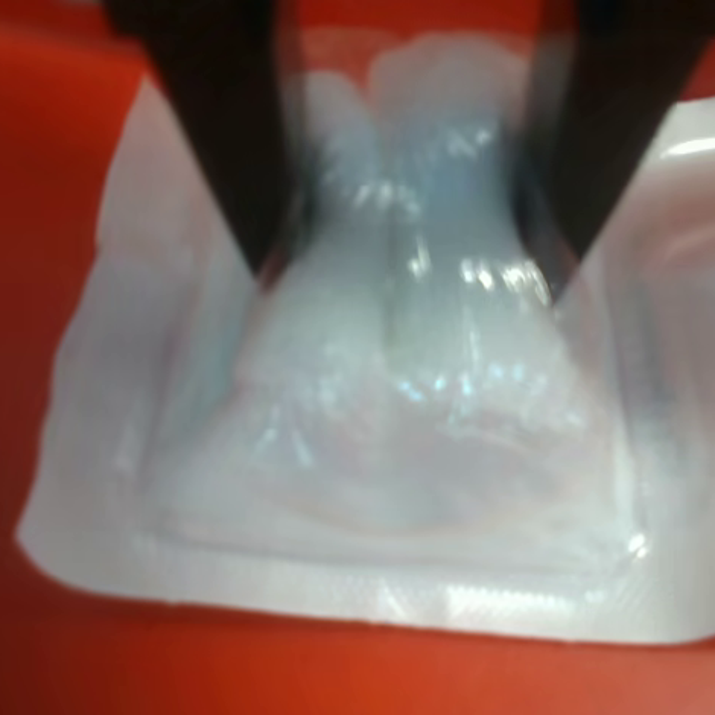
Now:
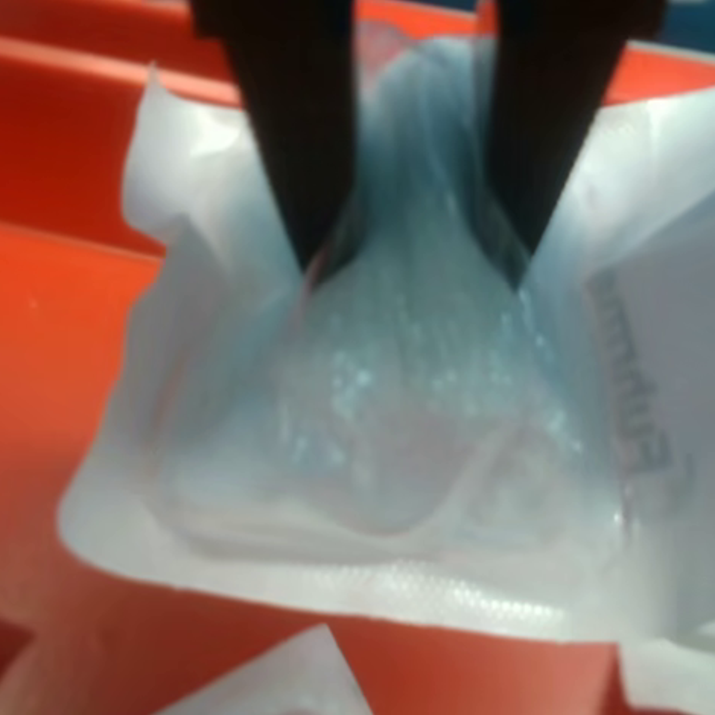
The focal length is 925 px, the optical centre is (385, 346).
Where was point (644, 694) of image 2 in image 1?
out of view
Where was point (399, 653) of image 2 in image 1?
out of view
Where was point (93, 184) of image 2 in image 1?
out of view
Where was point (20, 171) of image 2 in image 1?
out of view
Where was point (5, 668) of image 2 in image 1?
out of view
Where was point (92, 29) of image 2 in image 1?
out of view
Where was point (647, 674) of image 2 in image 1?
out of view
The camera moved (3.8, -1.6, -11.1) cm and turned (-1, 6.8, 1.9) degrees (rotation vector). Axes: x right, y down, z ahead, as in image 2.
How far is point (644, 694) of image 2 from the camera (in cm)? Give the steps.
In image 1: out of view, so can't triangulate
Estimated depth ≈ 19.6 cm
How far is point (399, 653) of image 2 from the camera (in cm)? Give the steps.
In image 1: out of view, so can't triangulate
Estimated depth ≈ 19.9 cm
